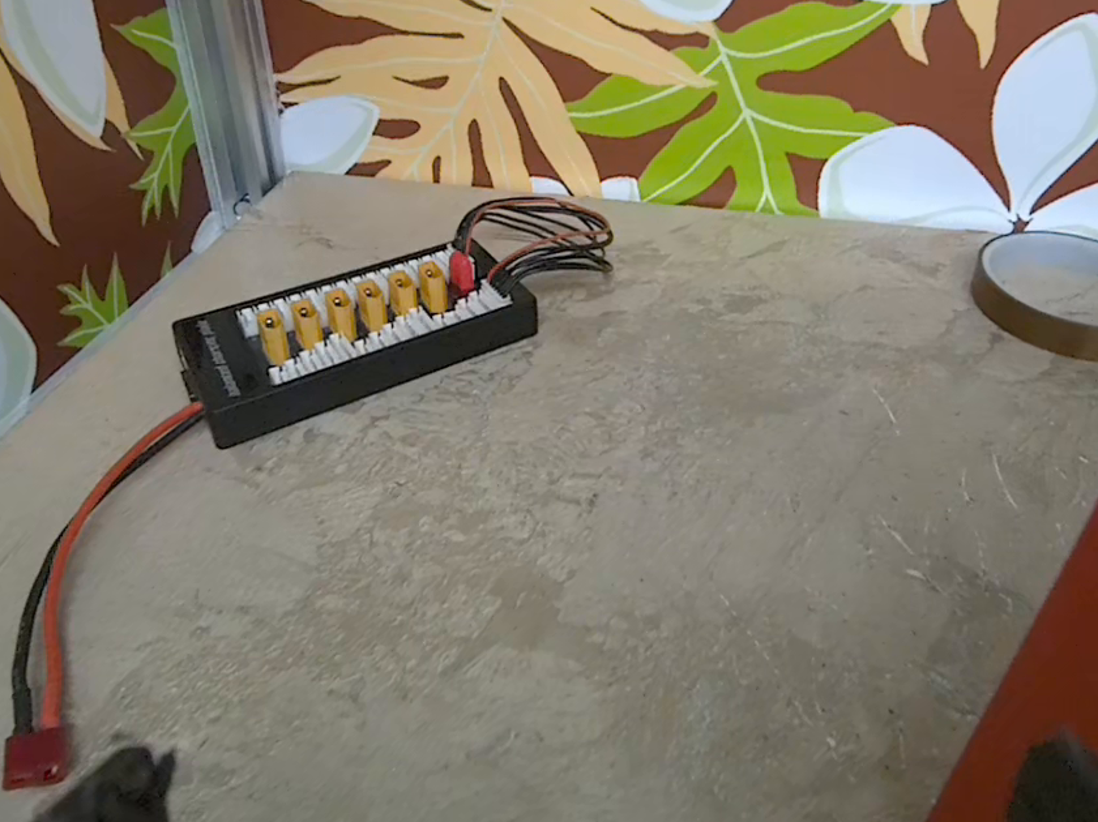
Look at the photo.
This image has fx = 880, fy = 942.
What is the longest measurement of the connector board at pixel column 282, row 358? 13.6 centimetres
